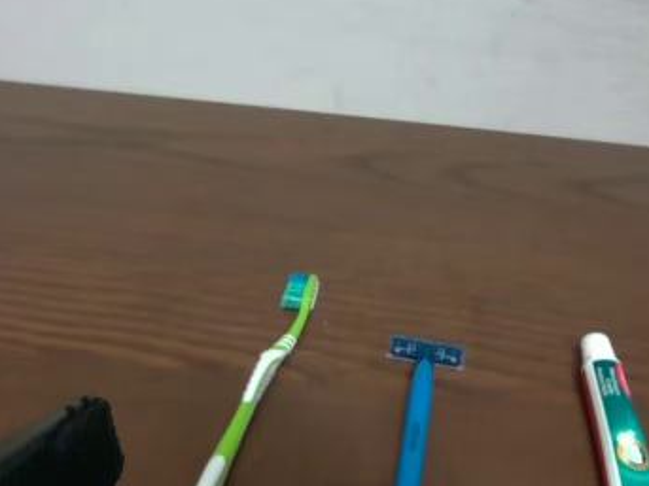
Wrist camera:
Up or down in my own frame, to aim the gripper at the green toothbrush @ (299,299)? down
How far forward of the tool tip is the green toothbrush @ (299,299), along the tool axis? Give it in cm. 22.8 centimetres
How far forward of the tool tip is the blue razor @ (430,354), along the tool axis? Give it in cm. 19.1 centimetres
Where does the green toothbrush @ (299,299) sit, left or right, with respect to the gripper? left
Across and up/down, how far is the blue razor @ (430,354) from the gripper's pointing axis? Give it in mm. 19 millimetres to the right, then 143 millimetres down
